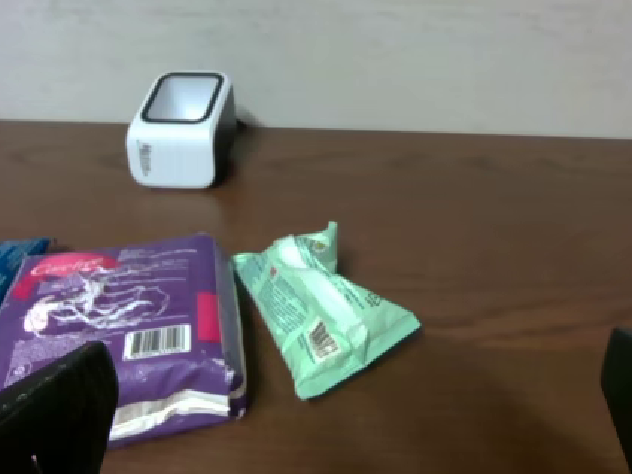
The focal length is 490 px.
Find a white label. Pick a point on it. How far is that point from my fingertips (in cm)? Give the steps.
Where the fingertips would meet: at (347, 381), depth ≈ 9.5 cm
White label: at (166, 340), depth ≈ 24.4 cm
Ahead = object depth − fingertip depth = 24.4 − 9.5 = 14.9 cm
Right of the fingertips ≈ -9.2 cm
Down from the fingertips ≈ 3.4 cm
Straight-line distance = √(ahead² + right² + down²) = √(14.9² + (-9.2)² + 3.4²) = 17.8 cm
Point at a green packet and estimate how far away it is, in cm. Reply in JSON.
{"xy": [334, 324], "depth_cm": 28.6}
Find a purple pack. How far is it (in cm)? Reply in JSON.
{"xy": [142, 297], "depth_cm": 26.7}
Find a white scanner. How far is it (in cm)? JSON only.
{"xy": [182, 128], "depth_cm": 46.1}
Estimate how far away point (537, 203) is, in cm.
46.1
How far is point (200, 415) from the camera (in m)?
0.246
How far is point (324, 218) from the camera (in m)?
0.441
